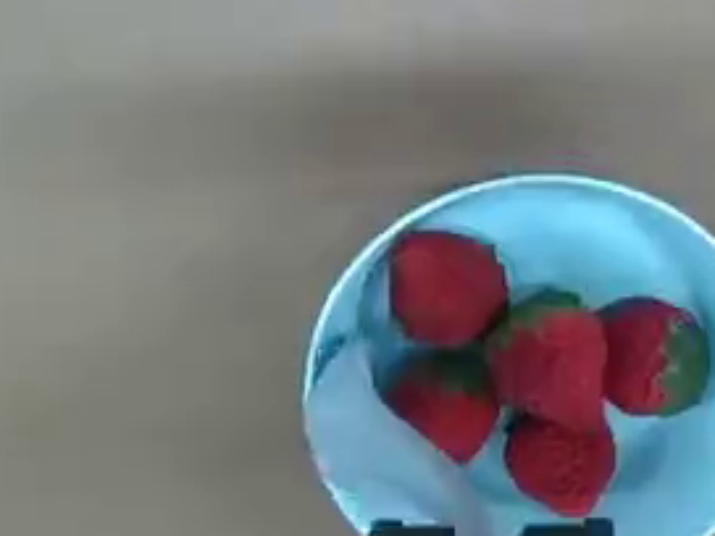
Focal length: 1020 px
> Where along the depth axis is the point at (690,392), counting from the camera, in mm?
262 millimeters.
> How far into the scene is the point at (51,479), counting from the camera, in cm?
32.4 centimeters.
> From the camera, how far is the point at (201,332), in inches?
12.0 inches.
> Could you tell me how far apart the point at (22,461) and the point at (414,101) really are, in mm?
158 millimeters.
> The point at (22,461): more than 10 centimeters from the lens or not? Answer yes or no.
Yes.
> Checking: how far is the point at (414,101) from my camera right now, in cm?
28.0 centimeters.
